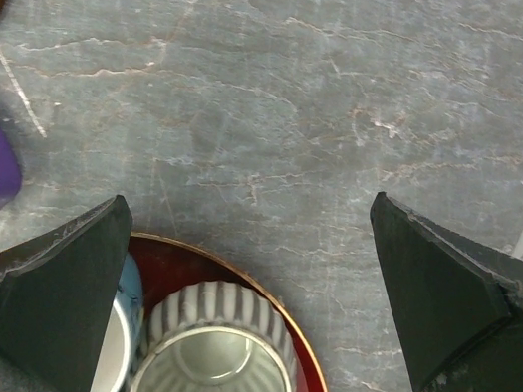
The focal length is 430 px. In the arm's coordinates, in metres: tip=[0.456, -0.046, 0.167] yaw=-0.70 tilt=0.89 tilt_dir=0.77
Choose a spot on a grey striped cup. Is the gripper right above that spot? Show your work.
Grey striped cup: pixel (213, 355)
Going straight down, the gripper lands at: (226, 181)
Gap right in the image ≈ -0.009 m
Gap up in the image ≈ -0.119 m
Image right, in the arm's axes = (cos(yaw), sin(yaw)) = (cos(-0.70), sin(-0.70)) = (0.765, -0.644)
Image up, in the arm's axes = (-sin(yaw), cos(yaw)) = (0.644, 0.765)
Move = gap right * image right + gap up * image up = -0.009 * (0.765, -0.644) + (-0.119) * (0.644, 0.765) = (-0.084, -0.085) m
Target = tip + move = (0.456, -0.046) + (-0.084, -0.085) = (0.372, -0.131) m
Distance to move = sqrt((-0.084)^2 + (-0.085)^2) = 0.120 m
Lined up (within 0.02 m)? 0.120 >= 0.02, so no
